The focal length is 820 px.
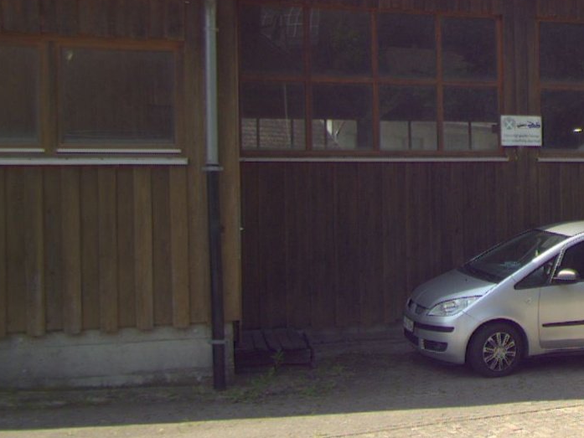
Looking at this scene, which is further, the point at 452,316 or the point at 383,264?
the point at 383,264

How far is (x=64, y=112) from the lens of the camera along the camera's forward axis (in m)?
9.72

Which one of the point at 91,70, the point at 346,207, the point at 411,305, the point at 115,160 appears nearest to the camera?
the point at 115,160

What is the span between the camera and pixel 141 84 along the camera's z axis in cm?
1015

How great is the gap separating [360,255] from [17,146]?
4265 mm

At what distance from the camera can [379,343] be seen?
390 inches

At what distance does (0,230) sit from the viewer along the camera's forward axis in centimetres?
796

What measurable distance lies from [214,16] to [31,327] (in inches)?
126

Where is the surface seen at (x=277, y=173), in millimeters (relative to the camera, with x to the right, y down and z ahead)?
(-143, -534, 10447)

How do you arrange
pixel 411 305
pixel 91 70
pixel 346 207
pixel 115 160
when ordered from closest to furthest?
pixel 115 160, pixel 411 305, pixel 91 70, pixel 346 207

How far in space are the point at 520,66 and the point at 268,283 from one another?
4308mm

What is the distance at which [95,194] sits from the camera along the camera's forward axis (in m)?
8.05

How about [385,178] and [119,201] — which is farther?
[385,178]

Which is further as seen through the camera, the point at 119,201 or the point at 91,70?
the point at 91,70

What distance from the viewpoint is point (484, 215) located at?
35.3 ft

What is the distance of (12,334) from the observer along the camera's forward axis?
8025 mm

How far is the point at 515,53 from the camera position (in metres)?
10.7

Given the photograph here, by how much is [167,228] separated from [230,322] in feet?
4.50

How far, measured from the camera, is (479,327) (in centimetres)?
829

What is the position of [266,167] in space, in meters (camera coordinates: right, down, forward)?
(-0.28, -0.60, 10.48)

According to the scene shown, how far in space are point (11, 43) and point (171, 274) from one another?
9.84 ft

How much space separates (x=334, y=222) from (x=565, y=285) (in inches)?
128

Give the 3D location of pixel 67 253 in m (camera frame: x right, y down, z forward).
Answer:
(-1.95, 0.29, 8.03)
